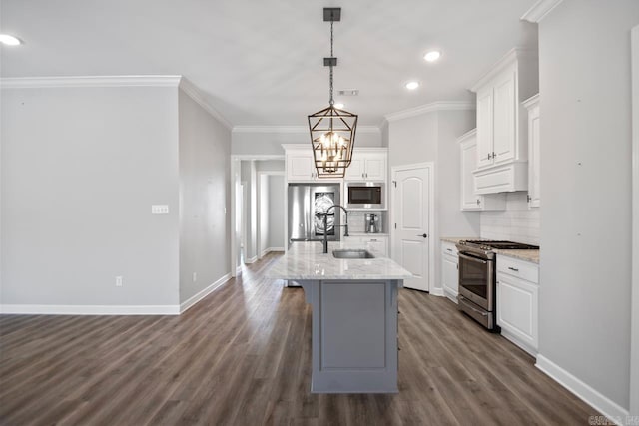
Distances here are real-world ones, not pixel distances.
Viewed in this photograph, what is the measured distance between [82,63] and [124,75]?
15.3 inches

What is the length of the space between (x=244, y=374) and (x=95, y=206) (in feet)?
9.38

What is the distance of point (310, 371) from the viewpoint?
228cm

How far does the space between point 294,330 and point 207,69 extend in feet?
10.1

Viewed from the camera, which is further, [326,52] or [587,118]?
[326,52]

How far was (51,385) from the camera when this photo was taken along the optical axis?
2094 mm

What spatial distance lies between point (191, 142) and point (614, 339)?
4.44 meters

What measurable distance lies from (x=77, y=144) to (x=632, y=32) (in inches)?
200

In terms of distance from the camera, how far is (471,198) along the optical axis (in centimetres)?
402

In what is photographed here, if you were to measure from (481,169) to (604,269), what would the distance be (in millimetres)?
1985

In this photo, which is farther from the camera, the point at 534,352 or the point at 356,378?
the point at 534,352

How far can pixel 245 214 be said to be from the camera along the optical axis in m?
7.22

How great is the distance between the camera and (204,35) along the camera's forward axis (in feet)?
8.75

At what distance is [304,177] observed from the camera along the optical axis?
16.6 ft

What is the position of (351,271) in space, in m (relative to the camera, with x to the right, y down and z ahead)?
(0.20, 0.37, 1.81)

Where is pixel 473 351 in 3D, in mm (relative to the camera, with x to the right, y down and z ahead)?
(1379, 1241, 2586)

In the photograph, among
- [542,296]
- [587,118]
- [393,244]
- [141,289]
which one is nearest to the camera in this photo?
[587,118]

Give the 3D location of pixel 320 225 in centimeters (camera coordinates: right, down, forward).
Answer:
(3, 22, 498)

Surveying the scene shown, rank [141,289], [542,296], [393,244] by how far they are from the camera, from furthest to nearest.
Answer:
[393,244], [141,289], [542,296]

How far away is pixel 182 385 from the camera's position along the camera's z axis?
2.09 metres

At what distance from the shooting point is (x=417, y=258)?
14.8 feet

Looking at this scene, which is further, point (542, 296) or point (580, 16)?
point (542, 296)

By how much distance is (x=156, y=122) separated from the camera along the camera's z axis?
3529mm
